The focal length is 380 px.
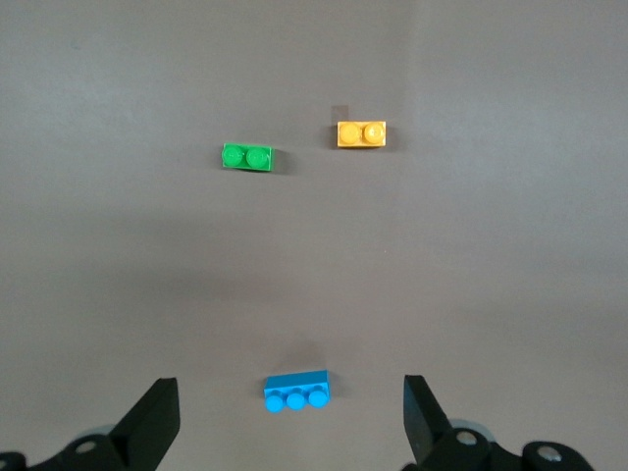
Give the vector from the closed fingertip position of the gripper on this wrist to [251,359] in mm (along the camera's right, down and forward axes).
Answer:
(-91, 124, 426)

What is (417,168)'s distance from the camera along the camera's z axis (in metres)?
0.535

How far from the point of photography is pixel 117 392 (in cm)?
60.5

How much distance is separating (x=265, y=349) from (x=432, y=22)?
522 mm

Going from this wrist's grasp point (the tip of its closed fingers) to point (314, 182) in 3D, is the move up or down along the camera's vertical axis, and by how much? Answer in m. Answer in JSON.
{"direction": "up", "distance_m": 0.144}

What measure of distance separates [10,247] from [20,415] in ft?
0.915

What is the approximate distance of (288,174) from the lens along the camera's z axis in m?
0.541

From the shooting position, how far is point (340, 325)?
0.577 m

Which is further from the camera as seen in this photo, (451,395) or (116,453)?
(451,395)

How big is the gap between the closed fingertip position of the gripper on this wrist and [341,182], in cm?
40.6

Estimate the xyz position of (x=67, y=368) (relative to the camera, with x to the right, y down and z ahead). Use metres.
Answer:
(-0.397, 0.205, 0.599)

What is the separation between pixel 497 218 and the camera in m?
0.543

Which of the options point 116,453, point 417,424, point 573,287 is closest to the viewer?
point 116,453

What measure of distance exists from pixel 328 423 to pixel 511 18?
64.4 centimetres

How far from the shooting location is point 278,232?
55.5 centimetres

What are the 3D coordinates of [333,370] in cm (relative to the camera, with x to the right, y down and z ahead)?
(2.5, 20.3, 59.0)

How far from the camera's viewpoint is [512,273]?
556 mm

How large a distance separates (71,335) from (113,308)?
0.084m

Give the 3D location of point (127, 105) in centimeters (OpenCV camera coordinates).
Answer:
(-26.7, -18.8, 52.9)

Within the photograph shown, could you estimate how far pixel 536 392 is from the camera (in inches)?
23.14

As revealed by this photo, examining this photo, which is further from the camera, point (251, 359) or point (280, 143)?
point (251, 359)

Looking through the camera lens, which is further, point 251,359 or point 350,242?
point 251,359

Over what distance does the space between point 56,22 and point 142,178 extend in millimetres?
233

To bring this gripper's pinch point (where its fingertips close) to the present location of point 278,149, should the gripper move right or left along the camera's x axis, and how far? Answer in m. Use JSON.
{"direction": "left", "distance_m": 0.044}

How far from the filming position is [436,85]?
0.516 meters

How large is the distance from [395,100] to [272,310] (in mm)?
350

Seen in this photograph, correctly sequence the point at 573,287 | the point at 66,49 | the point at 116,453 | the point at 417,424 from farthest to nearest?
the point at 573,287
the point at 66,49
the point at 417,424
the point at 116,453
